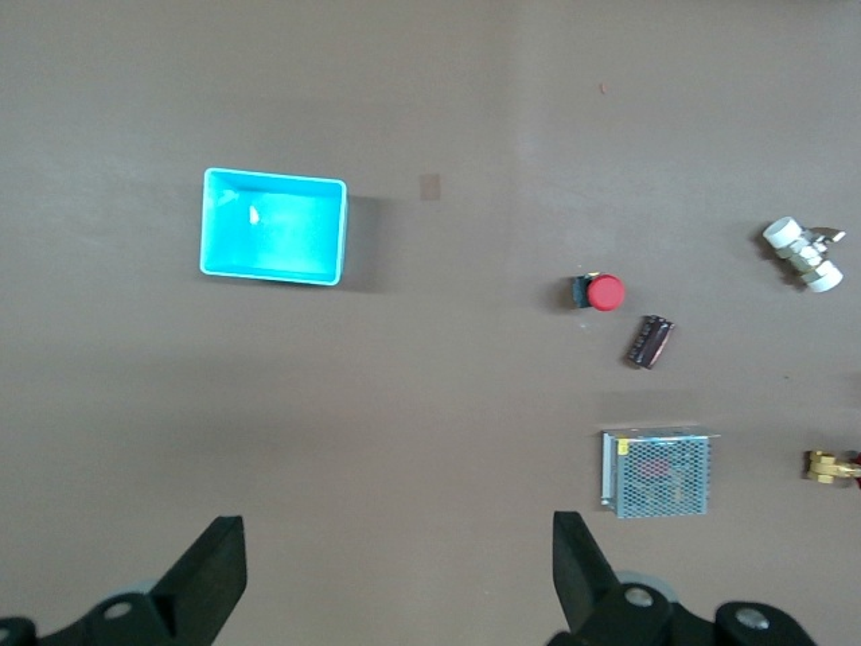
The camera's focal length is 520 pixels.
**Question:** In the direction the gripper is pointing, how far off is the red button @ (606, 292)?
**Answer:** 0.390 m

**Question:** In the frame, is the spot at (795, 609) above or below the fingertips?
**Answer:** Below

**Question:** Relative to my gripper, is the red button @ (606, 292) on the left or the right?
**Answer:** Right

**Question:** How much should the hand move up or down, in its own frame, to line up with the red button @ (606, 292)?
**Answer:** 0.066 m up

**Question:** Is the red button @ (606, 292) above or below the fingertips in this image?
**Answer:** Above

